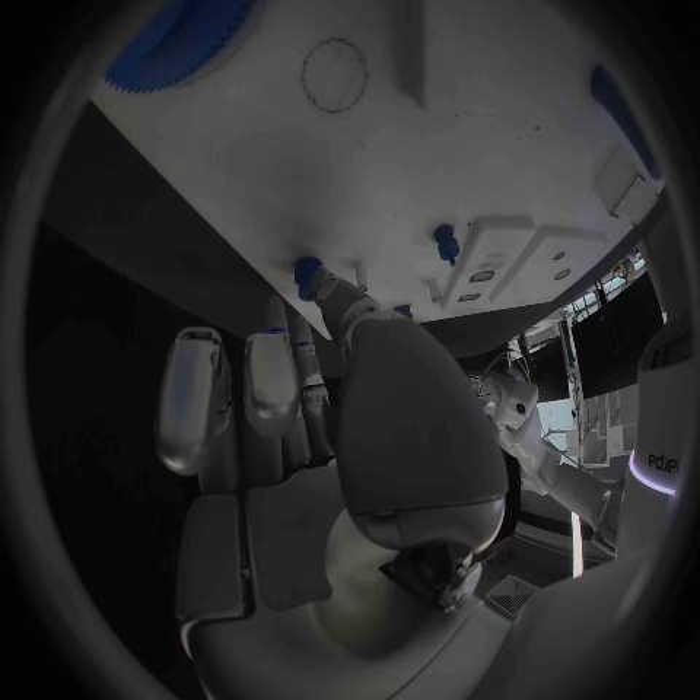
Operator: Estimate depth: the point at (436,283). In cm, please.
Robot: 17.0 cm
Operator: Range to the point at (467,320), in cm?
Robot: 27.7 cm
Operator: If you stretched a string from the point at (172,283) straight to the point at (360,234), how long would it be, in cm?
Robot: 16.4 cm
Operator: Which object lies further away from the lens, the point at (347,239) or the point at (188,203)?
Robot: The point at (347,239)
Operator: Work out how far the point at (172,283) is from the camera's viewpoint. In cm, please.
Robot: 13.0 cm
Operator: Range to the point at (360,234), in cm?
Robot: 11.6 cm
